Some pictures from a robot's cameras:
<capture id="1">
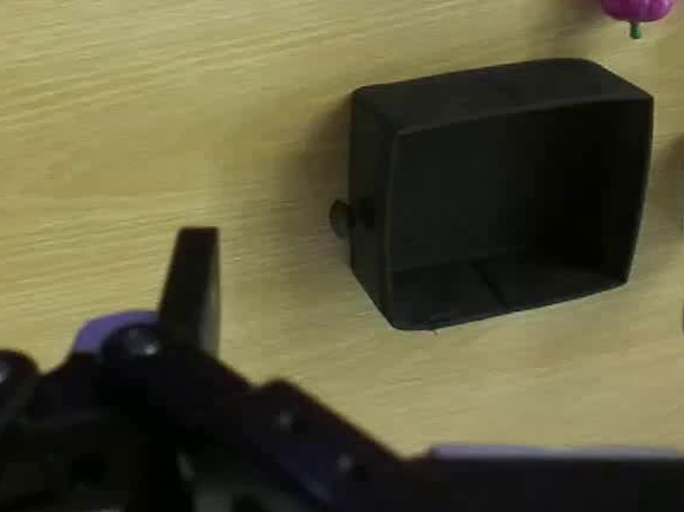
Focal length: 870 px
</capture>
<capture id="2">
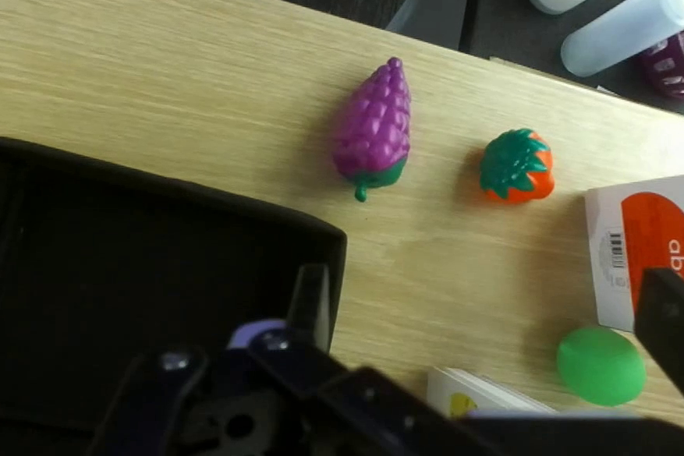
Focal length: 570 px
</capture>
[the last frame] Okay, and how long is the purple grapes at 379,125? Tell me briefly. I make the purple grapes at 379,125 about 7 cm.
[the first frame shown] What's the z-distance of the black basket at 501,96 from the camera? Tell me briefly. Its depth is about 50 cm.
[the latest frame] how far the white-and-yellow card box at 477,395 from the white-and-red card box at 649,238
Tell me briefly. That's roughly 14 cm.
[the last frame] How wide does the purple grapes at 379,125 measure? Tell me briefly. It measures about 4 cm.
